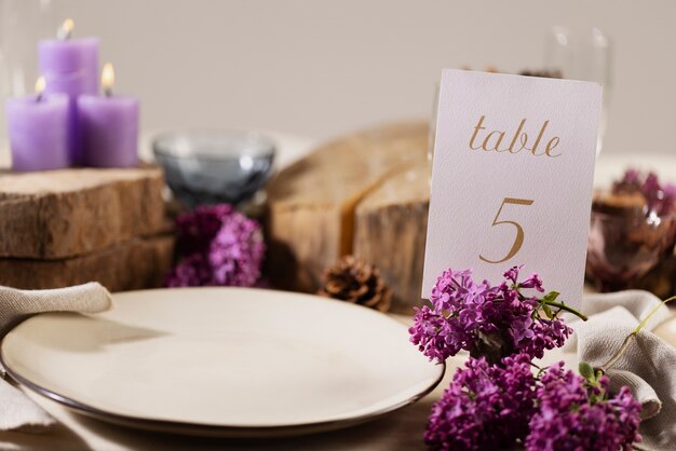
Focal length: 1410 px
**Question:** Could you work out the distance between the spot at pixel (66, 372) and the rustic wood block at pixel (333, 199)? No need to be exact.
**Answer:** About 36 cm apart.

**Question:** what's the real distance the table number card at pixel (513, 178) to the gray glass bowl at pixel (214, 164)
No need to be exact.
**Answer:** About 42 cm apart.

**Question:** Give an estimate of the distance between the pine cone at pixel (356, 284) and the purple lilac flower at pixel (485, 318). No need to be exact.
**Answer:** That's roughly 26 cm.

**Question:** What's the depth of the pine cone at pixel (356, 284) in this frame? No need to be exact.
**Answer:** 115 cm, roughly.

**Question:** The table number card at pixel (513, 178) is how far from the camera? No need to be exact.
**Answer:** Somewhere near 96 cm.

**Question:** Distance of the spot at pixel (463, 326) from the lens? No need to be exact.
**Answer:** About 91 cm.

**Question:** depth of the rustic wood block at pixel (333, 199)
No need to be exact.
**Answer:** 123 cm or so.

